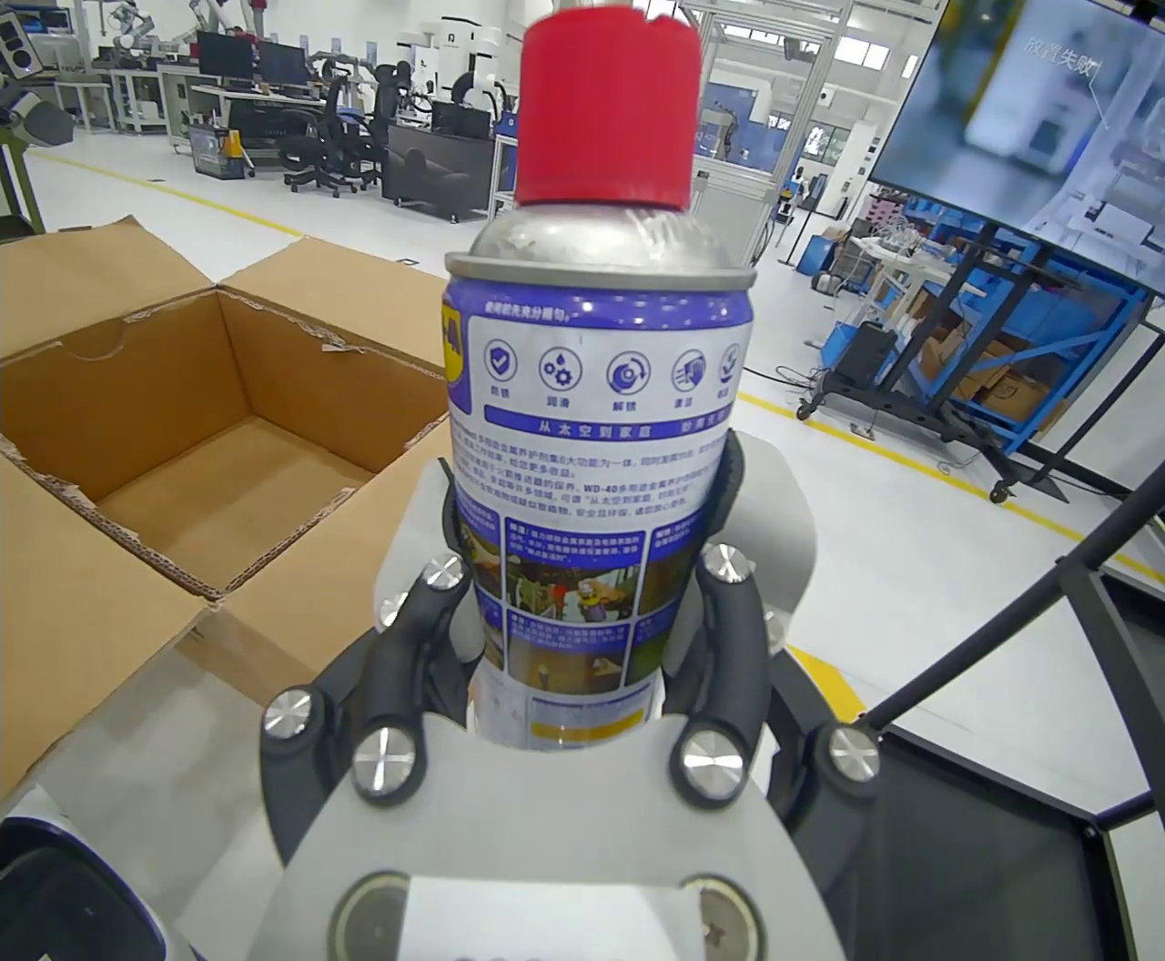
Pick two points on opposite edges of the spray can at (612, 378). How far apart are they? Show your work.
True size ≈ 5.6 cm
Edge pixels: (445, 369), (737, 386)
Apparent size = √((737 − 445)² + (386 − 369)²) = 292 px
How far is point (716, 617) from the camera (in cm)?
7.7
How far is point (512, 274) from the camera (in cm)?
6.9
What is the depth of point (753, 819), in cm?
5.2
